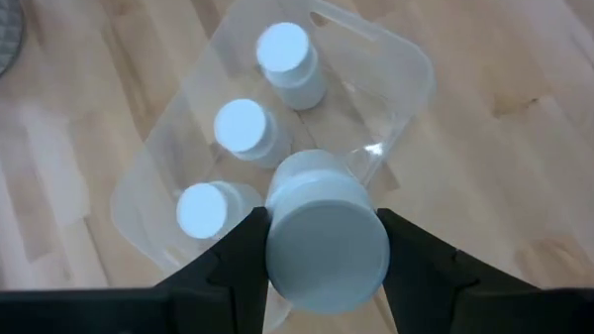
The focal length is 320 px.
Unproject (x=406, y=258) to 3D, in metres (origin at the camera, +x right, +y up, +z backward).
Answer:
(0.028, -0.023, -0.081)

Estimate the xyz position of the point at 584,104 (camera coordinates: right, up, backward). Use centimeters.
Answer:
(22.0, 4.8, -24.5)

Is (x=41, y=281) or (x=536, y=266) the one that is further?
(x=41, y=281)

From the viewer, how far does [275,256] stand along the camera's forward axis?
0.287 feet

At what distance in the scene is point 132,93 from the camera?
322mm

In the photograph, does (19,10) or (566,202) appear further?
(19,10)

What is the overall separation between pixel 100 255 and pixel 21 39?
26.6cm

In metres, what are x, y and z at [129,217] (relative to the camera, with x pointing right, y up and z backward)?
(-0.162, -0.049, -0.306)

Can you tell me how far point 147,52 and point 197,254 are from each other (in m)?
0.21

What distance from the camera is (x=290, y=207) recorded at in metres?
0.09

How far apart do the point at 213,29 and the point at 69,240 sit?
25.4 centimetres

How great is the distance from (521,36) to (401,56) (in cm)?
9.4

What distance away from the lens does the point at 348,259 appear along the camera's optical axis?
0.09 metres

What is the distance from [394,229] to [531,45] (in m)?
0.26

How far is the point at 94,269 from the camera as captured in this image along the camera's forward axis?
0.31m

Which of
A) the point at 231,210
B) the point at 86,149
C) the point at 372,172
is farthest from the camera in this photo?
the point at 86,149

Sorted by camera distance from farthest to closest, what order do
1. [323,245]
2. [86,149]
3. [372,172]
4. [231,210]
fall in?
[86,149] → [372,172] → [231,210] → [323,245]

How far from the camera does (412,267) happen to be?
0.256 ft

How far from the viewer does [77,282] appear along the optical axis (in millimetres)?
308

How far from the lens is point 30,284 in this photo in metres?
0.32

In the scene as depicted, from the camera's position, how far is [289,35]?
0.21 meters

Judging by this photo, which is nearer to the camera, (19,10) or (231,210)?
(231,210)

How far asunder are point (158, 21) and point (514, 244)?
0.38m
